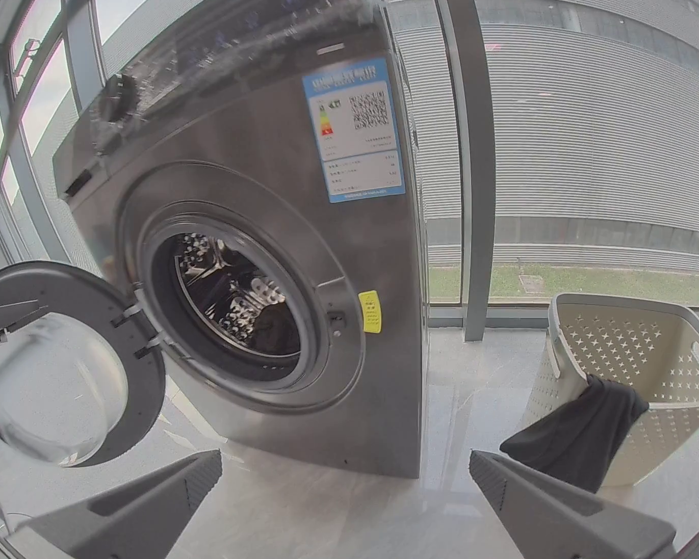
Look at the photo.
(1) How far away from the viewer does pixel [492, 434] sit? A rough figure will do.
Solution: About 537 millimetres.
(2) How far away from the viewer does pixel [112, 203] sit? A rough figure will do.
Solution: About 303 millimetres.
(3) How far away from the viewer does pixel [259, 182] sit? A rough figure will do.
Solution: About 241 millimetres.
(4) How far away from the viewer does pixel [341, 99] sit? A rough figure will do.
Solution: About 188 millimetres.
